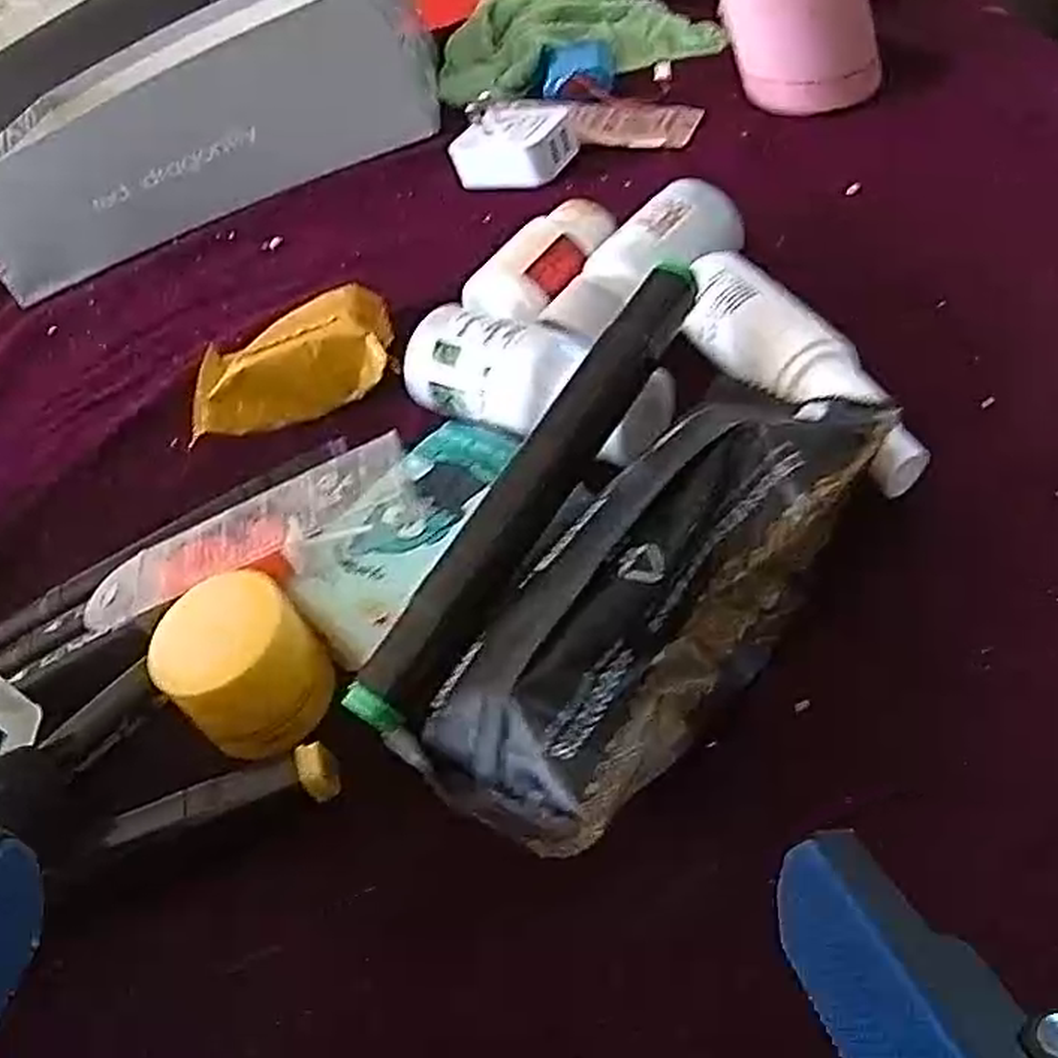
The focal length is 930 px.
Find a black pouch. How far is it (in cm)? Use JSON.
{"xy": [669, 591], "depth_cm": 18.4}
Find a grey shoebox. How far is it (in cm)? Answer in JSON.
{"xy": [295, 78], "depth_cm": 42.2}
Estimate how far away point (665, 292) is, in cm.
22.5
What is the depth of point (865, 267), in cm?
26.5
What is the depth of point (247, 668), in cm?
21.4
